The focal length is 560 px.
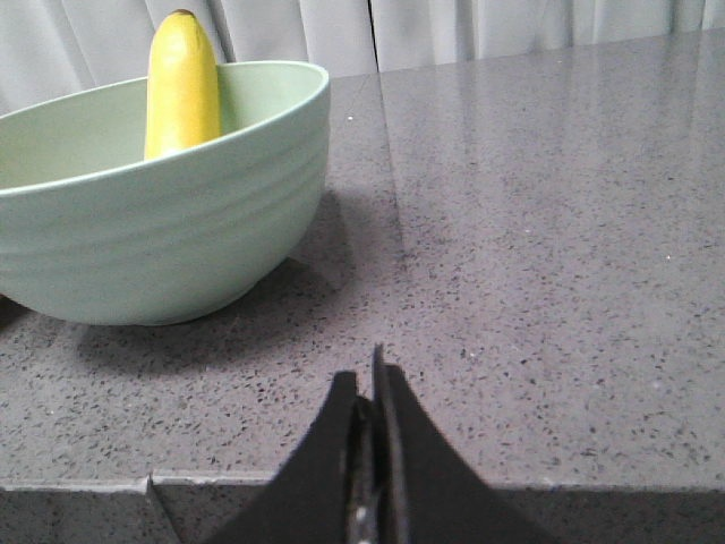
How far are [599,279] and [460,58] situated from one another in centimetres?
52.4

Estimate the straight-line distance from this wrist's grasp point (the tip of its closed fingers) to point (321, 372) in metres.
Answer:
0.121

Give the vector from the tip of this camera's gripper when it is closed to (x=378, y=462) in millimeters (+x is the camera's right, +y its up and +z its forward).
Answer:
(0, -3, -21)

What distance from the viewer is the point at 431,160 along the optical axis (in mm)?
430

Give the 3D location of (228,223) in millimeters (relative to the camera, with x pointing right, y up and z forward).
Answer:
(-52, 14, 223)

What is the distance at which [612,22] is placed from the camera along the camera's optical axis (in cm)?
66.9

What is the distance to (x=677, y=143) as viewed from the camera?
1.256 ft

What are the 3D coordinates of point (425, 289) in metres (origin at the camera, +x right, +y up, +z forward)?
(0.033, -0.015, 0.276)

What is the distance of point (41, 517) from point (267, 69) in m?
0.255

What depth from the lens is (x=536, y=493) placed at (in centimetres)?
17.5

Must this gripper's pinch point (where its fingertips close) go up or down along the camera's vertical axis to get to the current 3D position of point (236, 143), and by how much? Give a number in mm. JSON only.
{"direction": "up", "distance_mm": 75}

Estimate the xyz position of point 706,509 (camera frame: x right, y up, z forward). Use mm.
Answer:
(104, -75, 168)

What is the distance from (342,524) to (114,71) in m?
0.843

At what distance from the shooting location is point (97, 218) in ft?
0.652

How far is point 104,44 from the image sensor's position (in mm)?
762

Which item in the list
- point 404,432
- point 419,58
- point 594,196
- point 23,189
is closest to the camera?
point 404,432

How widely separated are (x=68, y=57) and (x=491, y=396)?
801 mm

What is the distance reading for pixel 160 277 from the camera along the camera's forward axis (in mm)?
225

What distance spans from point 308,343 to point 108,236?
9.6 cm

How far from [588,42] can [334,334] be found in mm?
597

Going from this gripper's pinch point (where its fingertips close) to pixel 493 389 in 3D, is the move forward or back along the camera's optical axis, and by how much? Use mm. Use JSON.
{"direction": "forward", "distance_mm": 94}

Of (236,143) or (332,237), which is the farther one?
(332,237)

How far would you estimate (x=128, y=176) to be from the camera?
192 millimetres

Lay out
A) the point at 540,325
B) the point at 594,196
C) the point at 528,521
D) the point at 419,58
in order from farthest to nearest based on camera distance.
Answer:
1. the point at 419,58
2. the point at 594,196
3. the point at 540,325
4. the point at 528,521

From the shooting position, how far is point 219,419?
8.66 inches

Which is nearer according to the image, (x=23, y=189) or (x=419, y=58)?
(x=23, y=189)

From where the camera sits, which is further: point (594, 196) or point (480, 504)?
point (594, 196)
